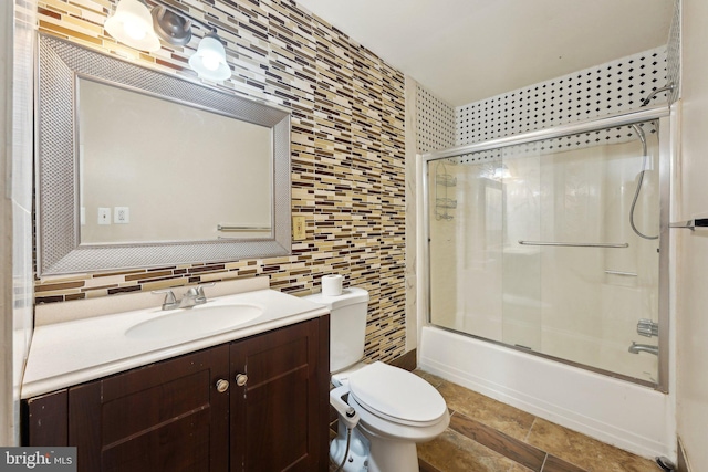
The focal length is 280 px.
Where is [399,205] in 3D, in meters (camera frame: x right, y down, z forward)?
(0.35, -0.24, 2.16)

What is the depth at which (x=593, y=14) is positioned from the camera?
1.58 meters

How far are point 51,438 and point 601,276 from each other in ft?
9.80

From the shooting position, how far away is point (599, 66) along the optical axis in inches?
81.7

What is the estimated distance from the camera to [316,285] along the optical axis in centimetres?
162

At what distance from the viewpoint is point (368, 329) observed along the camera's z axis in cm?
189

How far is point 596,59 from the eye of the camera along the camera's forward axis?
1987 millimetres

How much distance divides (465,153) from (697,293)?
1.45 meters

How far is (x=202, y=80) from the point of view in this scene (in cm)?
121

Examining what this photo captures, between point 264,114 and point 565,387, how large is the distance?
2.24 meters

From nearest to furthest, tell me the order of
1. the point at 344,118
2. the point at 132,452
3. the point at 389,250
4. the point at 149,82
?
the point at 132,452 → the point at 149,82 → the point at 344,118 → the point at 389,250

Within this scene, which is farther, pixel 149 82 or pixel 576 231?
pixel 576 231

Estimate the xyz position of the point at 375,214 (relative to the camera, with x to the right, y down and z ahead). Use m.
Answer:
(0.15, -0.14, 1.96)

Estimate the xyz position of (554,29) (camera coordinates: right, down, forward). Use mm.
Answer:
(1191, -1227, 1689)

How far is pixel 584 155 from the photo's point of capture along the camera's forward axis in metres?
2.15

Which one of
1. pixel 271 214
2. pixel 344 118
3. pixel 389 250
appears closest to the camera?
pixel 271 214

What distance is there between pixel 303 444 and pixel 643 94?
2.91m

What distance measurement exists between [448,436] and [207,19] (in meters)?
2.37

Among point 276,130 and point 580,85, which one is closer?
point 276,130

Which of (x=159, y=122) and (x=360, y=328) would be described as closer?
(x=159, y=122)

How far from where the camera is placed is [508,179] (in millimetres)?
2404

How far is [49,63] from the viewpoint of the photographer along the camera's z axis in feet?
2.90

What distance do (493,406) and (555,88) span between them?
2.42 m
